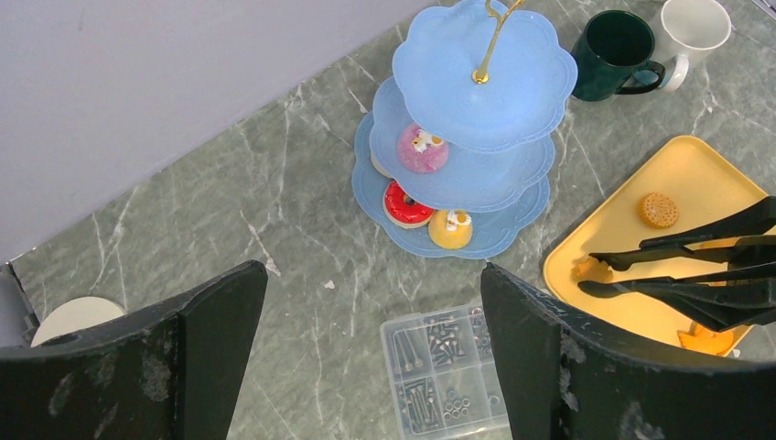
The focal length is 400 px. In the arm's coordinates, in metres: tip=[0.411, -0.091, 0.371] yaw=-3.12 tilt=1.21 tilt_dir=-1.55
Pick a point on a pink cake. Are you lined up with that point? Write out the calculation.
Pink cake: at (421, 148)
Where the gripper would land if it went straight down: (387, 325)
Error right in the image ~ 0.036 m
Error up in the image ~ 0.167 m
Image right, in the arm's axes = (cos(yaw), sin(yaw)) = (cos(-3.12), sin(-3.12)) = (-1.000, -0.022)
Image up, in the arm's axes = (-sin(yaw), cos(yaw)) = (0.022, -1.000)
Move = error right * image right + error up * image up = 0.036 * (-1.000, -0.022) + 0.167 * (0.022, -1.000) = (-0.032, -0.168) m
New position = tip + move = (0.411, -0.091) + (-0.032, -0.168) = (0.379, -0.259) m
Length of the move = sqrt((-0.032)**2 + (-0.168)**2) = 0.171 m
Lined up (within 0.02 m)? 0.171 >= 0.02, so no
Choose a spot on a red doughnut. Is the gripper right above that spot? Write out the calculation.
Red doughnut: at (408, 213)
Where the gripper would land if it went straight down: (387, 325)
Error right in the image ~ 0.026 m
Error up in the image ~ 0.135 m
Image right, in the arm's axes = (cos(yaw), sin(yaw)) = (cos(-3.12), sin(-3.12)) = (-1.000, -0.022)
Image up, in the arm's axes = (-sin(yaw), cos(yaw)) = (0.022, -1.000)
Move = error right * image right + error up * image up = 0.026 * (-1.000, -0.022) + 0.135 * (0.022, -1.000) = (-0.023, -0.136) m
New position = tip + move = (0.411, -0.091) + (-0.023, -0.136) = (0.388, -0.227) m
Length of the move = sqrt((-0.023)**2 + (-0.136)**2) = 0.138 m
Lined up (within 0.02 m)? 0.138 >= 0.02, so no
